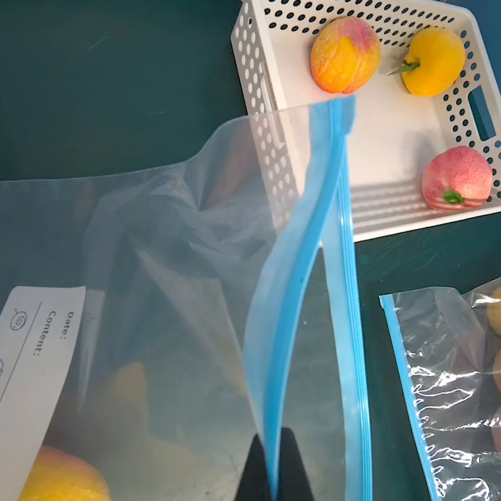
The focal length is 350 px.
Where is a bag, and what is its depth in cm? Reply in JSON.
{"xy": [498, 353], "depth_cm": 39.3}
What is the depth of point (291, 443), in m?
0.09
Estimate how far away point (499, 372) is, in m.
0.39
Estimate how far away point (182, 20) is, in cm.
35.2
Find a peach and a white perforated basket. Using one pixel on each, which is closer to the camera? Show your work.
Peach: pixel (346, 54), depth ≈ 37.1 cm
White perforated basket: pixel (408, 128), depth ≈ 46.9 cm
Depths: 37.1 < 46.9
Closer to the camera: peach
